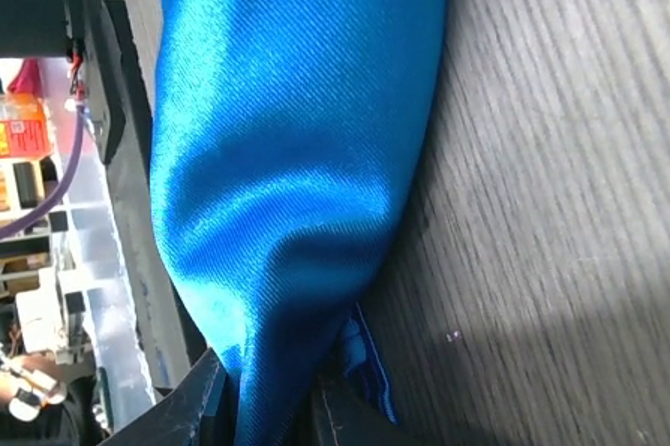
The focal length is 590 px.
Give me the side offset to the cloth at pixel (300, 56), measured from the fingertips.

right 6 mm

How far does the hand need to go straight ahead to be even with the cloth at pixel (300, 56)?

about 12 mm

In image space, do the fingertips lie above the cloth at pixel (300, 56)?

no

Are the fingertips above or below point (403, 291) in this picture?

below

